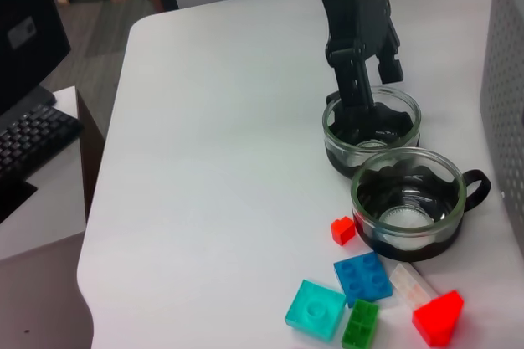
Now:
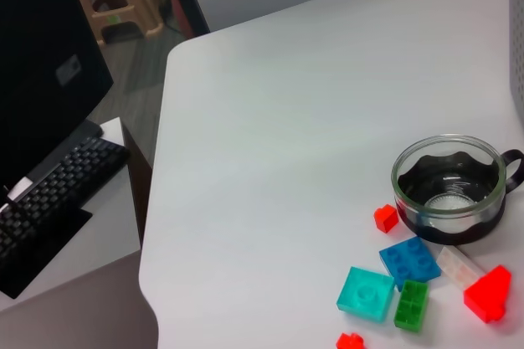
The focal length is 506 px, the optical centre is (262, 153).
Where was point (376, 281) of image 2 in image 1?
[327, 297]
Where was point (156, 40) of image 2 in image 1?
[123, 4]
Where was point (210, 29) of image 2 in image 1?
[178, 5]
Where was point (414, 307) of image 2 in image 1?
[364, 329]
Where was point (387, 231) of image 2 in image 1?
[343, 243]
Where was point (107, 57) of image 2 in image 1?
[68, 19]
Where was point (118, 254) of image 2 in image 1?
[61, 233]
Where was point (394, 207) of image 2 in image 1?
[352, 219]
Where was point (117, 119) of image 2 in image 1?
[72, 88]
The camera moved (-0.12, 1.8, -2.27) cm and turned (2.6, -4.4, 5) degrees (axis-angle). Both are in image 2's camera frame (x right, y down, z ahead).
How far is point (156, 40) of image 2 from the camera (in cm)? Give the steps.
In image 1: (123, 4)
Lens distortion: small
With the camera's turn undone = (123, 4) rotated by (-2.6, 4.4, -5) degrees = (154, 42)
Parallax in x = 154 - 156 = -2 px, too small to triangulate
Depth ≈ 249.7 cm
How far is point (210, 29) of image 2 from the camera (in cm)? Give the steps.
In image 1: (178, 5)
Lens distortion: small
With the camera's turn undone = (178, 5) rotated by (-2.6, 4.4, -5) degrees = (207, 37)
Parallax in y = 37 - 29 = 8 px, too small to triangulate
Depth ≈ 86.5 cm
